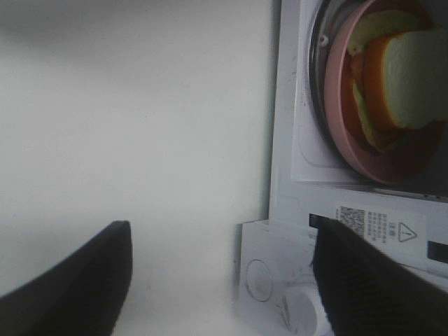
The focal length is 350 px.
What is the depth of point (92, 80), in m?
0.283
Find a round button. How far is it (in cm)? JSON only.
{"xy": [259, 278], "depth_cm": 32.4}
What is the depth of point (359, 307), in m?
0.091
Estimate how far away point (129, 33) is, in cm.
30.0
